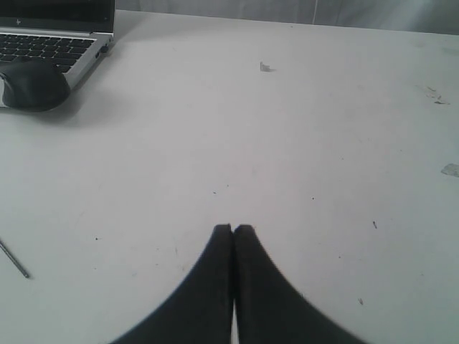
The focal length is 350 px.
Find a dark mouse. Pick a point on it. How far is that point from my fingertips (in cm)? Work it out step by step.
Where the fingertips would meet: at (233, 250), depth ≈ 12.0 cm
Dark mouse: at (32, 84), depth ≈ 36.6 cm
Ahead = object depth - fingertip depth = 36.6 - 12.0 = 24.6 cm
Right of the fingertips ≈ -20.2 cm
Down from the fingertips ≈ -10.5 cm
Distance = √(ahead² + right² + down²) = √(24.6² + (-20.2)² + (-10.5)²) = 33.5 cm
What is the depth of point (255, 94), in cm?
45.8
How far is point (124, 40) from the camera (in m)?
0.575
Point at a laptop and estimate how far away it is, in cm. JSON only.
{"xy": [53, 36], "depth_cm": 51.3}
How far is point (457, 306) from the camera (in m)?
0.242
